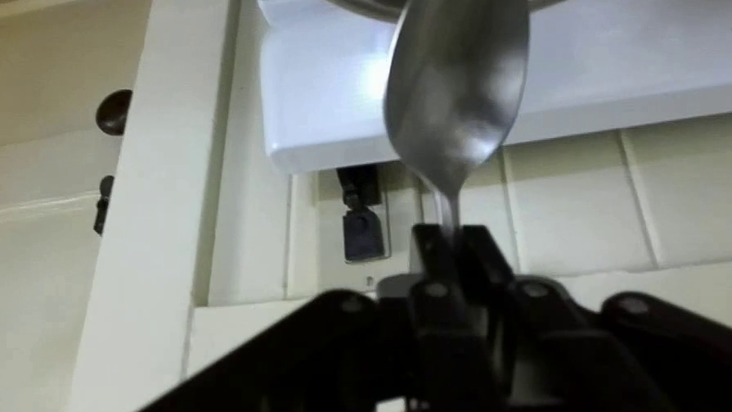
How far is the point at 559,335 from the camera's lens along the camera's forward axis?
0.346 ft

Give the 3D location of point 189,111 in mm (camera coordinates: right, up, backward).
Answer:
(-154, 82, -514)

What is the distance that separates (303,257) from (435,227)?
0.28 m

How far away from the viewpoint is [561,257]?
1.323 feet

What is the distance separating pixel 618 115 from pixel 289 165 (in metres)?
0.20

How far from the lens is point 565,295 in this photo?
131 millimetres

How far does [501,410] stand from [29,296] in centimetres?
65.5

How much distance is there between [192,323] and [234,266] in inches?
2.05

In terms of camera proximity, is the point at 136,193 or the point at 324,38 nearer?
the point at 324,38

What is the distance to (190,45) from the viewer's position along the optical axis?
552 mm

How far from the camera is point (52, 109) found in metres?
0.75

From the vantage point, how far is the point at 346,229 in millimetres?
424

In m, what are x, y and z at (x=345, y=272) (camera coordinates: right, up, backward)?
(-0.015, -0.047, -0.425)

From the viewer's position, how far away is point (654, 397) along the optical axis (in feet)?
0.29

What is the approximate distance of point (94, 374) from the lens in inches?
16.71

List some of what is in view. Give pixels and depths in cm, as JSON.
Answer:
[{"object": "spoon", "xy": [460, 57], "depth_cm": 17.4}]

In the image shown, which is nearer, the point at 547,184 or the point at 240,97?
the point at 547,184
